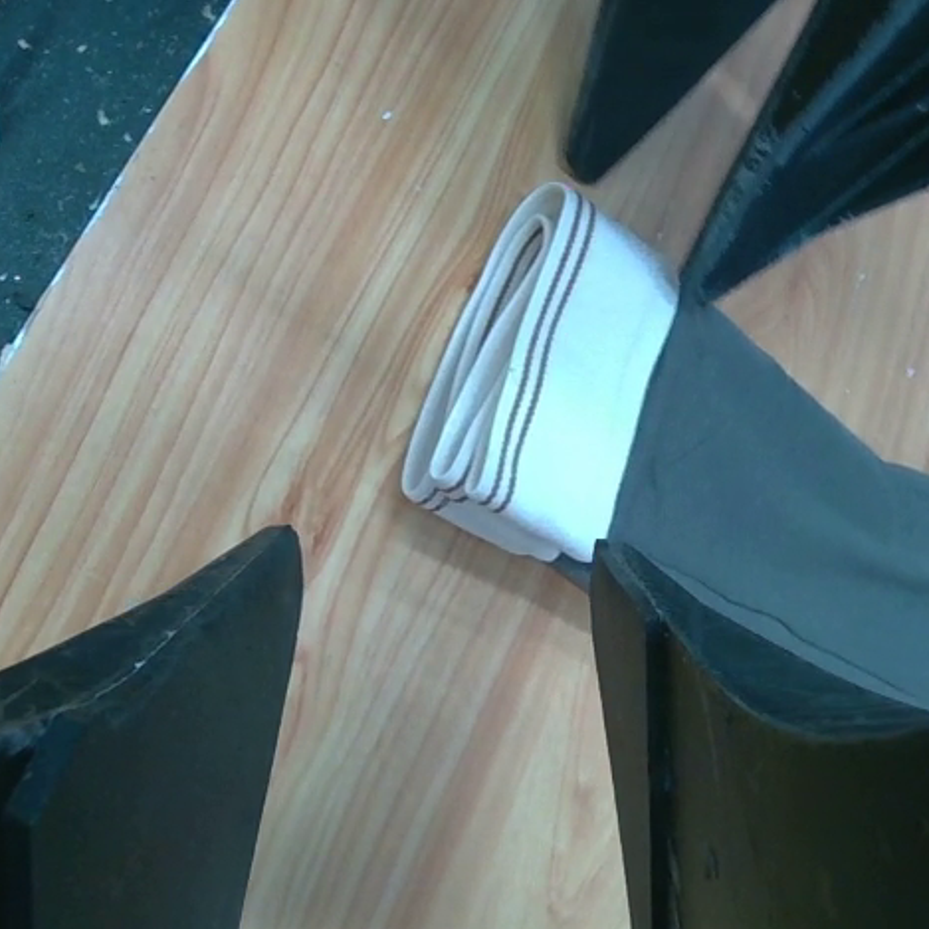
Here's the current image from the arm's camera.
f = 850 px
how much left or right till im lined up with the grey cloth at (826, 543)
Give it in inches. Best guess: 4.2 inches to the right.
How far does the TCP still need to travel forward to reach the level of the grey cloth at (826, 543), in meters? Still 0.055 meters.
